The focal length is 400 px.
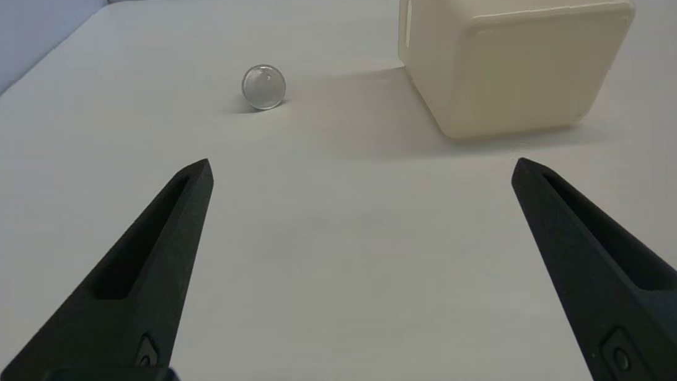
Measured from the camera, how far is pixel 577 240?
0.290 feet

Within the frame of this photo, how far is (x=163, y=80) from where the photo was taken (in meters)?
0.392

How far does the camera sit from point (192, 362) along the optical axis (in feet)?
0.594

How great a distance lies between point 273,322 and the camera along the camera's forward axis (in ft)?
0.635

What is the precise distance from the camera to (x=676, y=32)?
1.320 feet

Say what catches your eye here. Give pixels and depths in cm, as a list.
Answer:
- capsule [264, 87]: 33.1 cm

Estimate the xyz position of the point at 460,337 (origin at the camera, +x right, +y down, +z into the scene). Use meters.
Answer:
(0.056, 0.067, 0.182)

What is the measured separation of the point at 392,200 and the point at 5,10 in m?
0.446

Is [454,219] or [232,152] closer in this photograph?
[454,219]

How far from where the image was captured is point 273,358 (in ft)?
0.590

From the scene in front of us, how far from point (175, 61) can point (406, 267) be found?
0.346m

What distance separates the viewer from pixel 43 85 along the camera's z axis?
40.1 centimetres

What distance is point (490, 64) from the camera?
247mm

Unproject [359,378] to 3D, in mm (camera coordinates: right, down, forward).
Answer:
(9, 81, 171)

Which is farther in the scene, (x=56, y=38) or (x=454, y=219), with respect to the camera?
(x=56, y=38)

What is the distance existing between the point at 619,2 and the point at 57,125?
1.397 feet

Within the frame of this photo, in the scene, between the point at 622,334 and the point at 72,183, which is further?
the point at 72,183
